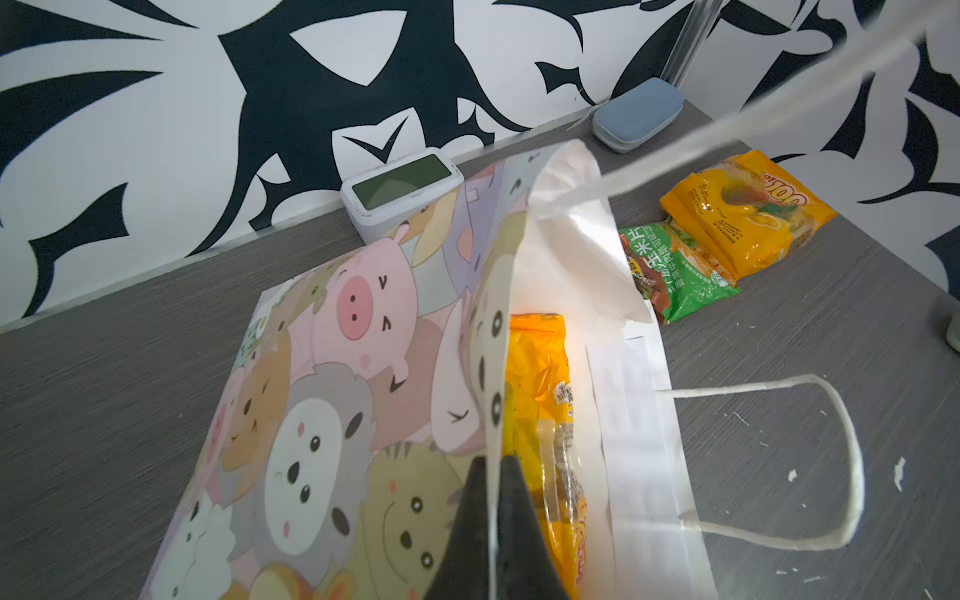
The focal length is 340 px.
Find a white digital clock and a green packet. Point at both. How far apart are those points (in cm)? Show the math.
White digital clock: pixel (388, 192), depth ~ 38.3 cm
Green packet: pixel (681, 278), depth ~ 37.8 cm
Gap in the image plane ~ 34.4 cm
Depth gap = 38.3 - 37.8 = 0.5 cm
Distance = sqrt(gap in the image plane**2 + depth gap**2) = sqrt(34.4**2 + 0.5**2) = 34.4 cm
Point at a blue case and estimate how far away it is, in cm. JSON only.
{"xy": [635, 117], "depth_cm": 51.8}
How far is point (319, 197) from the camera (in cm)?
44.0
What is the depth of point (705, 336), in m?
0.381
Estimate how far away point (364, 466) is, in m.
0.117
